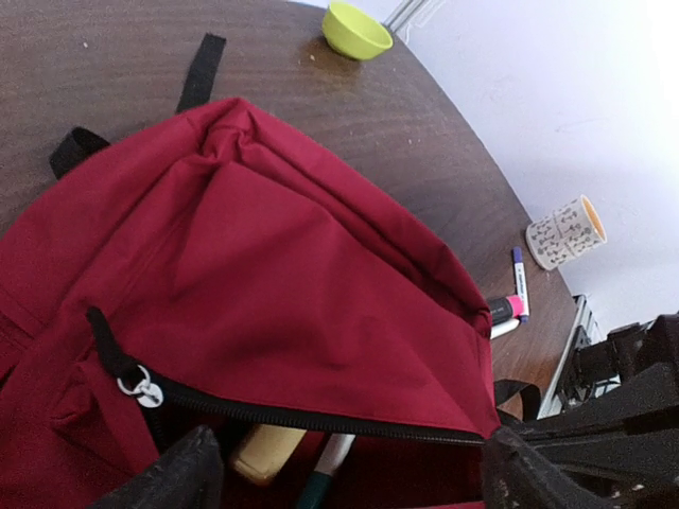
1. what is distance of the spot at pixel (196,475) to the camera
around 7.8 cm
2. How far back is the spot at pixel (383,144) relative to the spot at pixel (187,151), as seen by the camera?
around 21.2 cm
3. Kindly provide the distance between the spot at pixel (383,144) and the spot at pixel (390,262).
around 20.3 cm
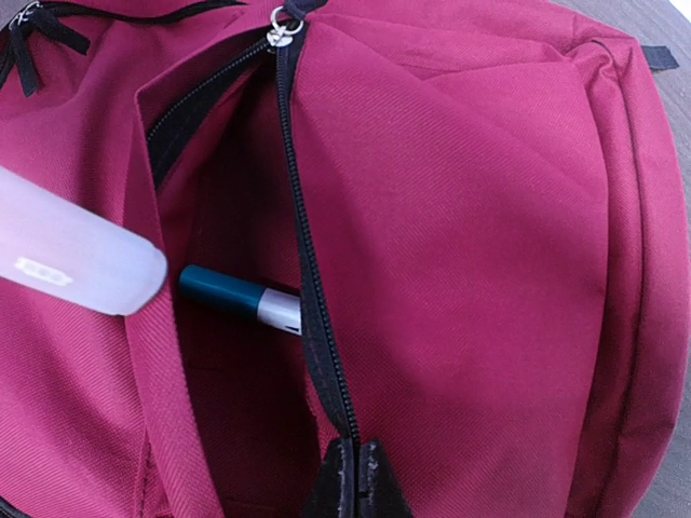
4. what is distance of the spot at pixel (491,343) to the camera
around 12.1 cm
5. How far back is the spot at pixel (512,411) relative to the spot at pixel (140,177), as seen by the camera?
around 3.4 cm
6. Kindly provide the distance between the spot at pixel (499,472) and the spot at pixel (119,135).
around 21.0 cm
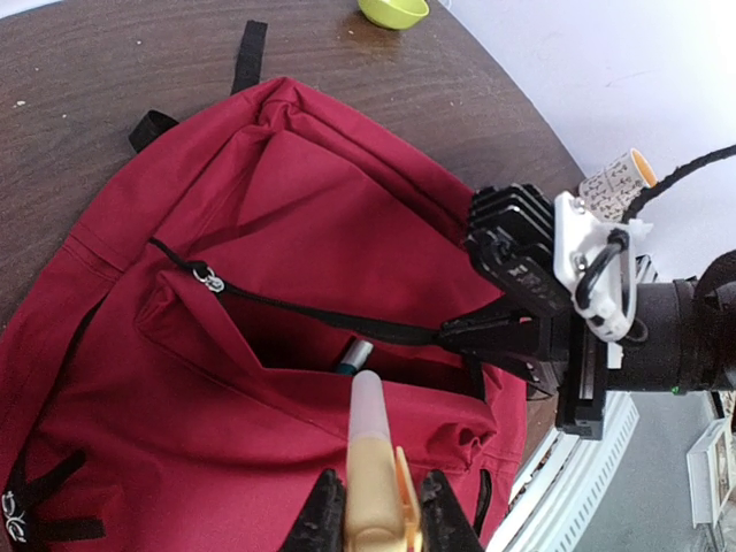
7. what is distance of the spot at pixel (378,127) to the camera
around 29.2 cm
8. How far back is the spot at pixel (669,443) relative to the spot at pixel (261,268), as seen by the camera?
around 25.7 cm
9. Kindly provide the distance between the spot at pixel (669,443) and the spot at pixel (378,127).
around 63.5 cm
